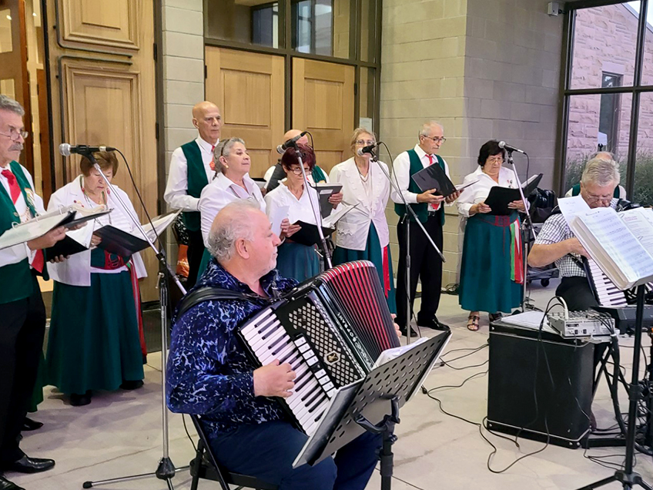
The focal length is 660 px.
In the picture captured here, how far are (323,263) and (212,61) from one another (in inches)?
90.5

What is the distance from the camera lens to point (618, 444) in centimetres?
317

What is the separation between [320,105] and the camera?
6.46 metres

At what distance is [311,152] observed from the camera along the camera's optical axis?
3871 mm

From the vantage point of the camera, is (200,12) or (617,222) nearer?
(617,222)

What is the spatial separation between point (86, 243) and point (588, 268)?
2.31 metres

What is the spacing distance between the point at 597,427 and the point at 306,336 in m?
2.17

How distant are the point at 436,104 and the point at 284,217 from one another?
3.37m

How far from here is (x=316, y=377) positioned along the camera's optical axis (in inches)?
75.3

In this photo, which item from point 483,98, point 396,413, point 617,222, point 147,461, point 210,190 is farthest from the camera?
point 483,98

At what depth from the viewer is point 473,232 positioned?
515 centimetres

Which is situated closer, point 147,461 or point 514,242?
point 147,461

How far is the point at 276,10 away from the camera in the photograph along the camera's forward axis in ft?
19.8

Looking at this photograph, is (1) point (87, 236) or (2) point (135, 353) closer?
(1) point (87, 236)

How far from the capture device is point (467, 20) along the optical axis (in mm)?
6335

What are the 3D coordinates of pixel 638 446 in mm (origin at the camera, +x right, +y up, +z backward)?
(1420, -916, -3075)

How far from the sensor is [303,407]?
6.29ft

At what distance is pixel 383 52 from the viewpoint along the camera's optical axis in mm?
6991

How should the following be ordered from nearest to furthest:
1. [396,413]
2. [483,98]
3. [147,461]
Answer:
1. [396,413]
2. [147,461]
3. [483,98]

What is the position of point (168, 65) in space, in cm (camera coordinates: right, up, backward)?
(-122, 138, -504)

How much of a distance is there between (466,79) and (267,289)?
487 cm

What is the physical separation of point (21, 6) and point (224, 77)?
5.92ft

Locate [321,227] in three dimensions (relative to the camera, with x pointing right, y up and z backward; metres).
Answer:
(-0.03, 0.10, -3.63)
